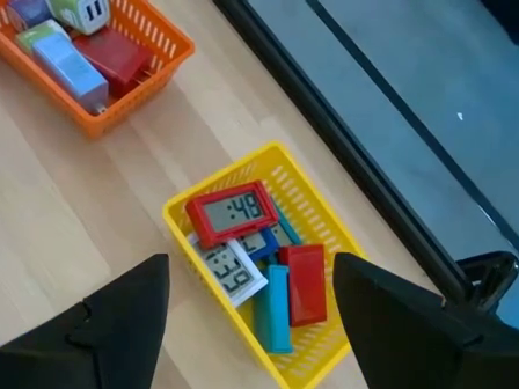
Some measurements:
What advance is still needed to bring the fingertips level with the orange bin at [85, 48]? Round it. 24 centimeters
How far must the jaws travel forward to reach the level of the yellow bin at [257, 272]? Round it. 14 centimeters
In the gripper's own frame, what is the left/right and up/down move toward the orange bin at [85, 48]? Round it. left by 12 centimeters; up by 7 centimeters
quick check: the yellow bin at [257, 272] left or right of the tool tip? right
